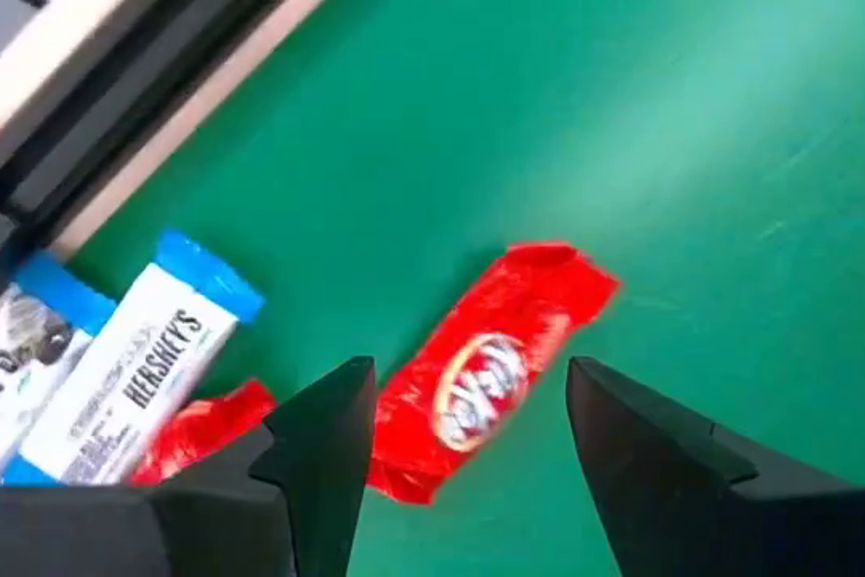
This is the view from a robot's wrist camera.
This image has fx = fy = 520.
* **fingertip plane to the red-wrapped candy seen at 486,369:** 30 millimeters
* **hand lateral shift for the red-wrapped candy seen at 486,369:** right 5 millimeters
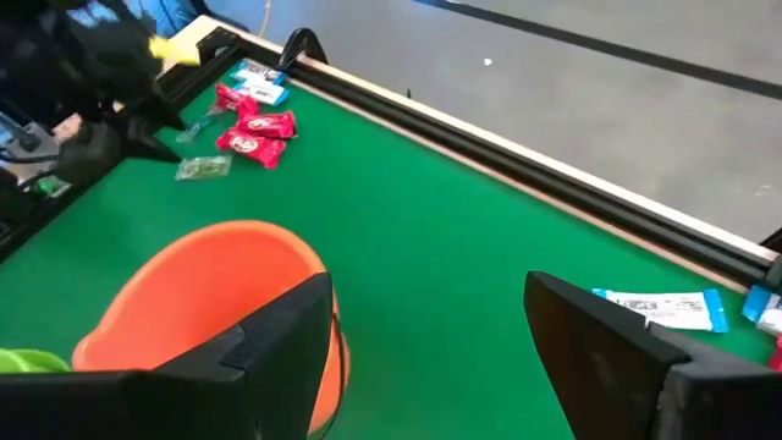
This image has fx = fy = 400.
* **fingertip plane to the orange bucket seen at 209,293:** 180 millimeters
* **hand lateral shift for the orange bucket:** left 162 millimeters
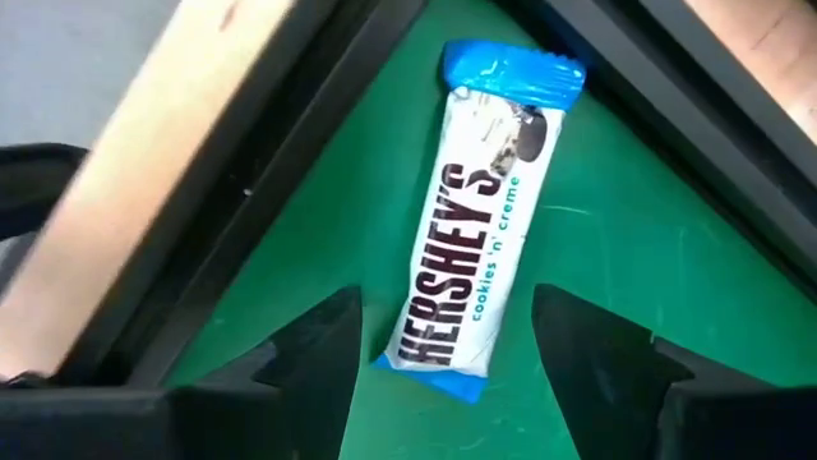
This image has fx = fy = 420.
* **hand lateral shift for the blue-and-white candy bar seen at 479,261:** right 6 millimeters
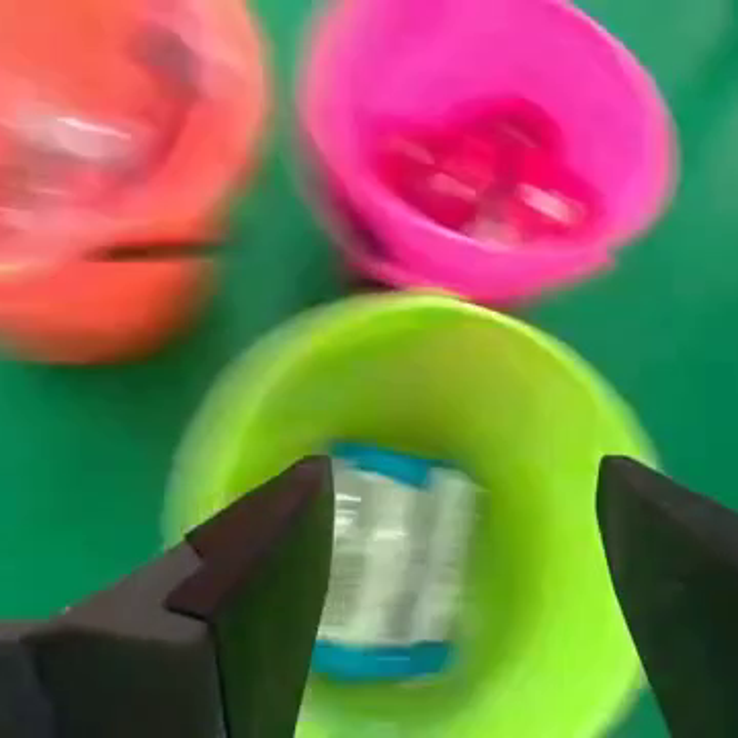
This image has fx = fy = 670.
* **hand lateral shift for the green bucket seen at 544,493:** right 40 millimeters
